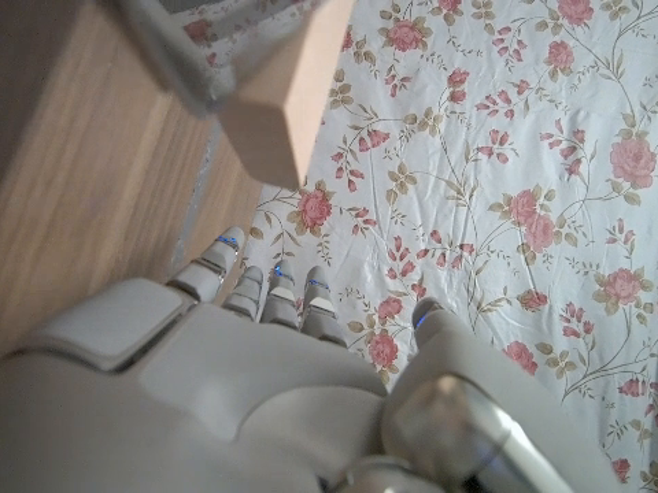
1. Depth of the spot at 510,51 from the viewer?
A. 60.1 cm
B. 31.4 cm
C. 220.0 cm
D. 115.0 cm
A
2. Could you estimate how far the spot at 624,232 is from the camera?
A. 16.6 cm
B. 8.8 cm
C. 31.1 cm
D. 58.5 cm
D
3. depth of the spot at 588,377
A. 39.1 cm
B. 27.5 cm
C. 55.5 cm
C
